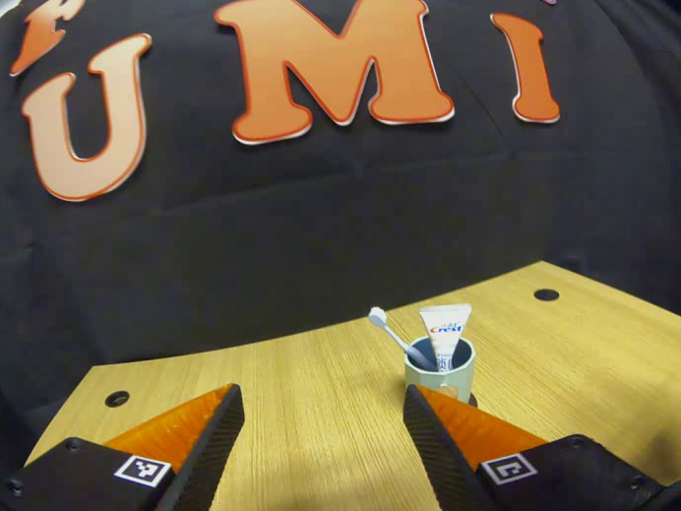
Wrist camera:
Compute the depth of the spot at pixel <295, 302> in camera coordinates.
(A) 48 centimetres
(B) 93 centimetres
(A)
Compute the depth of the spot at pixel <378, 301> in camera coordinates.
(A) 25 centimetres
(B) 51 centimetres
(C) 105 centimetres
(B)
Compute the depth of the spot at pixel <230, 399> in camera coordinates.
(A) 21 centimetres
(B) 70 centimetres
(C) 12 centimetres
(D) 39 centimetres
(C)
Compute the depth of the spot at pixel <200, 415> in camera coordinates.
(A) 10 centimetres
(B) 5 centimetres
(C) 15 centimetres
(D) 7 centimetres
(A)
Compute the depth of the spot at pixel <452, 204> in camera coordinates.
(A) 47 centimetres
(B) 72 centimetres
(C) 31 centimetres
(A)
